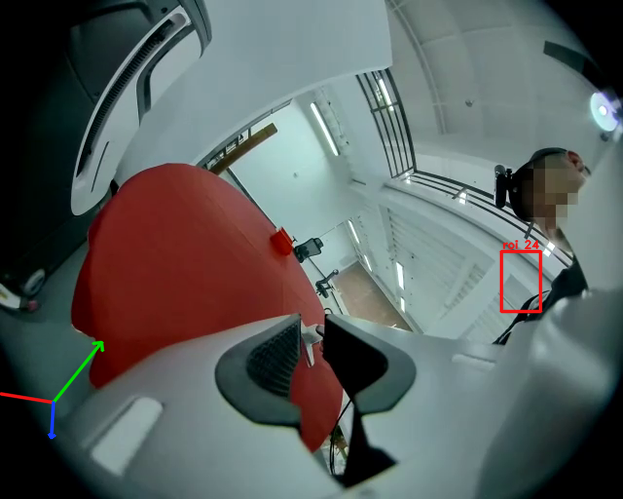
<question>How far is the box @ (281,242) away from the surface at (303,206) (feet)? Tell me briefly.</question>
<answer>About 10.9 ft.</answer>
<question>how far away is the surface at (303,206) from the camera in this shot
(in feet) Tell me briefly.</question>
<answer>Depth: 12.8 ft.</answer>
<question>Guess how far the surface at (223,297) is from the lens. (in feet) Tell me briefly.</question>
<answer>Estimated at 0.9 ft.</answer>
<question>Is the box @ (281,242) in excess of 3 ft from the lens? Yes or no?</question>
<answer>no</answer>
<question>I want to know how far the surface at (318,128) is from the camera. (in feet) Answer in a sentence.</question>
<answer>It's roughly 9.5 ft from the lens.</answer>
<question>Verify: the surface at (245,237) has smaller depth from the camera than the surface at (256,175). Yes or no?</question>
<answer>yes</answer>
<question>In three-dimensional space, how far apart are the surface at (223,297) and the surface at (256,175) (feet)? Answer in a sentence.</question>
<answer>It comes to 11.7 ft.</answer>
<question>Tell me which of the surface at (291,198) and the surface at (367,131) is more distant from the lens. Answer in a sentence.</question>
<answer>The surface at (291,198) is the farther one.</answer>
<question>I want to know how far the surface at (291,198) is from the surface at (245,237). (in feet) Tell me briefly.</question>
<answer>Looks like 11.3 ft.</answer>
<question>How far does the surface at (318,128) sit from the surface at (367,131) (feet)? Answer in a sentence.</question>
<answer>That's roughly 4.3 ft.</answer>
